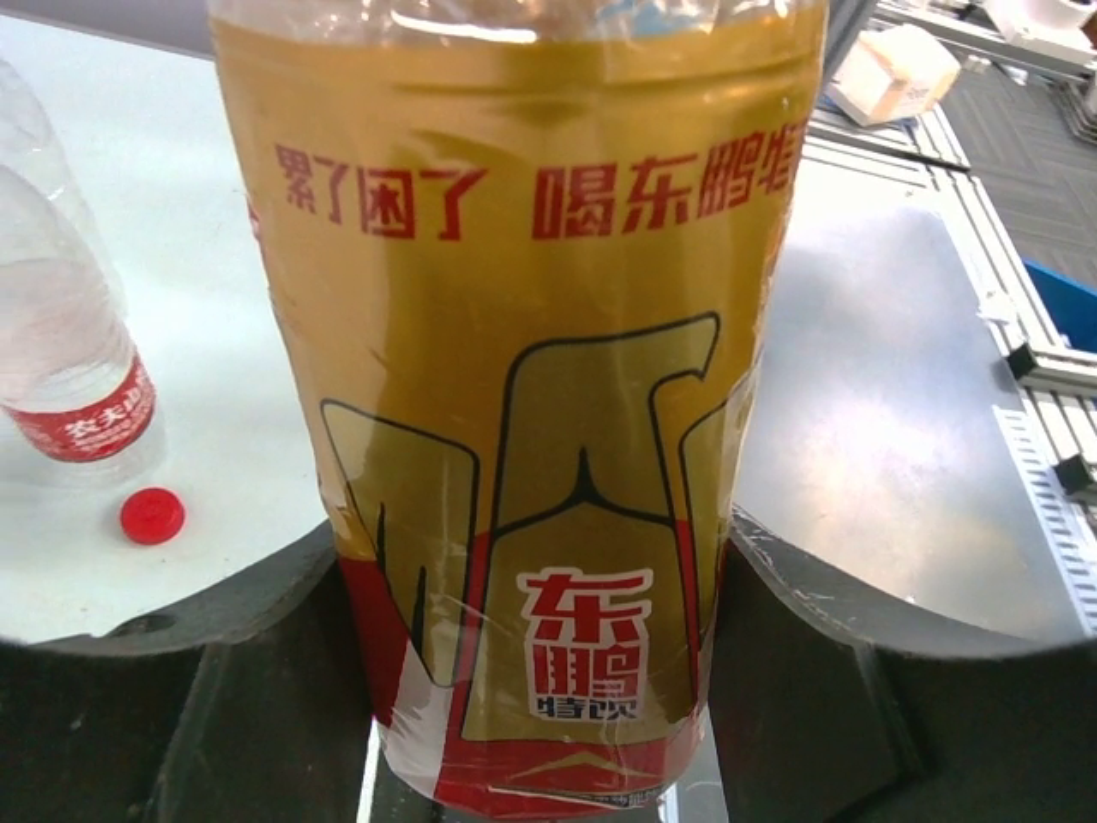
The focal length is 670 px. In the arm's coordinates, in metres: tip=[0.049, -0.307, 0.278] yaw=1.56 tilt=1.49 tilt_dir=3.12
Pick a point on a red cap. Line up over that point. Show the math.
Red cap: at (155, 515)
Spot straight below the gripper: (444, 724)
Gap right in the picture: about -0.175 m
Gap up in the picture: about 0.099 m
Picture right, in the arm's axes = (cos(yaw), sin(yaw)) = (cos(1.56), sin(1.56)) = (0.011, 1.000)
Picture up, in the arm's axes = (-sin(yaw), cos(yaw)) = (-1.000, 0.011)
Move = gap right * picture right + gap up * picture up = -0.175 * (0.011, 1.000) + 0.099 * (-1.000, 0.011) = (-0.101, -0.174) m
New position = tip + move = (0.049, -0.307) + (-0.101, -0.174) = (-0.052, -0.481) m
Length of the move = sqrt((-0.101)^2 + (-0.174)^2) = 0.201 m
Lined up before the move (within 0.02 m)? 0.201 >= 0.02, so no
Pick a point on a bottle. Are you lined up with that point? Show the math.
Bottle: at (77, 393)
Spot straight below the gripper: (444, 724)
Gap right in the picture: about -0.196 m
Gap up in the picture: about 0.122 m
Picture right, in the arm's axes = (cos(yaw), sin(yaw)) = (cos(1.56), sin(1.56)) = (0.011, 1.000)
Picture up, in the arm's axes = (-sin(yaw), cos(yaw)) = (-1.000, 0.011)
Move = gap right * picture right + gap up * picture up = -0.196 * (0.011, 1.000) + 0.122 * (-1.000, 0.011) = (-0.124, -0.195) m
New position = tip + move = (0.049, -0.307) + (-0.124, -0.195) = (-0.075, -0.502) m
Length of the move = sqrt((-0.124)^2 + (-0.195)^2) = 0.231 m
Lined up (within 0.02 m)? 0.231 >= 0.02, so no
